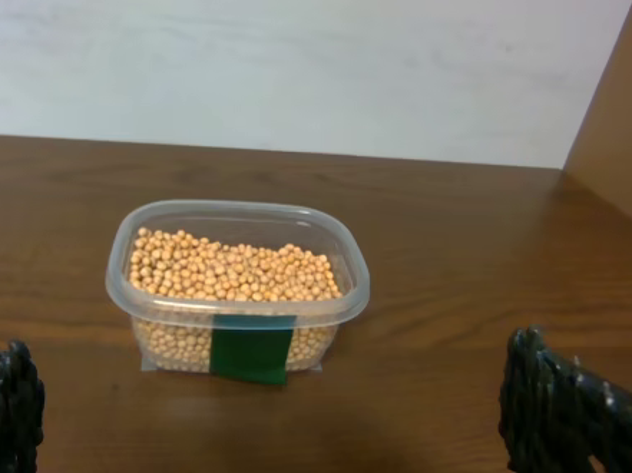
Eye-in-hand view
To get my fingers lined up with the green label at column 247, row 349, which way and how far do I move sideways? left by 0.009m
